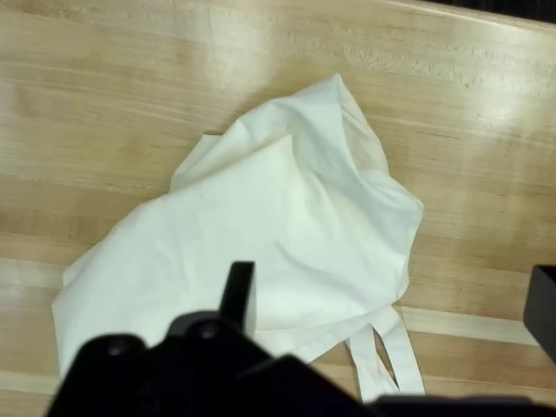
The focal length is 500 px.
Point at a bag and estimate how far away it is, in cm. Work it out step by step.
Position in the image: (275, 233)
Opposite edges: (103, 239), (415, 236)
Span in the image = √((415 - 103)² + (239 - 236)²) = 312 px
True span ≈ 22.7 cm
Distance = focal length × true span / span in the image = 500 × 22.7 / 312 = 36.4 cm
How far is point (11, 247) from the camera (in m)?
0.437
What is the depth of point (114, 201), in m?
0.422
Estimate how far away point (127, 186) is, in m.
0.417
